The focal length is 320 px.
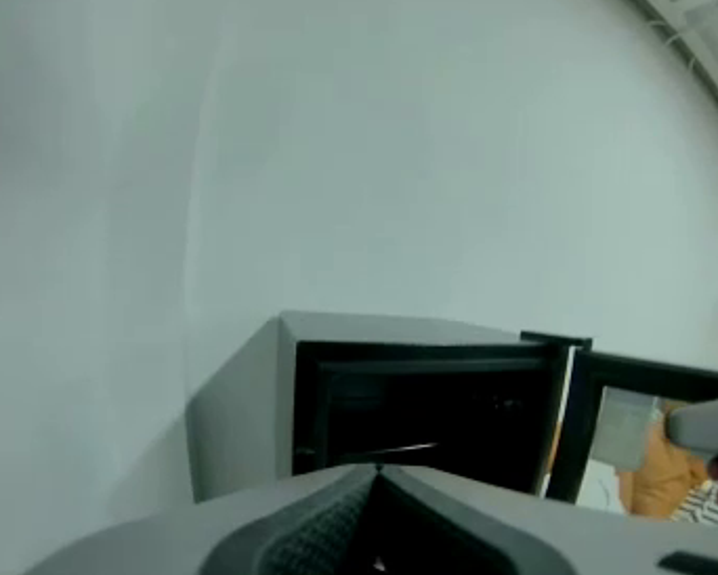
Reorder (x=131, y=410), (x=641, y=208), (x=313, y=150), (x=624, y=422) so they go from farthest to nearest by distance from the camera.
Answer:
(x=641, y=208) > (x=313, y=150) > (x=131, y=410) > (x=624, y=422)

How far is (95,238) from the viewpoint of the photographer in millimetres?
462

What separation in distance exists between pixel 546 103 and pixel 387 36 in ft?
1.815

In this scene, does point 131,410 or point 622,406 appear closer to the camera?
point 622,406

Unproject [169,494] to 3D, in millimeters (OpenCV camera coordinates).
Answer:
(-386, 409, 512)

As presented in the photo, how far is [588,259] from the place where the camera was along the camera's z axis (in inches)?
35.53

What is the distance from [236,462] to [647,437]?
0.720m

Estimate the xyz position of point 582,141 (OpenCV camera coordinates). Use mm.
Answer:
(757, -511, 898)

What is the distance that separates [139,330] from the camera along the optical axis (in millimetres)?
504

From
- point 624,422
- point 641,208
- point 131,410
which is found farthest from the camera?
point 641,208

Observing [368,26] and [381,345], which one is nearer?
[381,345]

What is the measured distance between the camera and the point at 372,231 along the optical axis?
680 mm

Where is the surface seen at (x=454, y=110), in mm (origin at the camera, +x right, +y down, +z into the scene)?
(241, -460, 742)

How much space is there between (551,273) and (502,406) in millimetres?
568

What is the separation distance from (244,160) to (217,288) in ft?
0.840

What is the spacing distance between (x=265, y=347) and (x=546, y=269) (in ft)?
2.584

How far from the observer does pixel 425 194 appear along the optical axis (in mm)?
718

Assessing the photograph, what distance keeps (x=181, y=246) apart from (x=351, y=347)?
405 mm

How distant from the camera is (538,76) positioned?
2.758 feet

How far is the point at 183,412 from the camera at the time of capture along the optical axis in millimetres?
528

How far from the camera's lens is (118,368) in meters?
0.487

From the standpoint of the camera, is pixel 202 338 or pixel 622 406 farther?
pixel 202 338

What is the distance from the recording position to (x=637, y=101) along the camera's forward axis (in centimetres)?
103.4
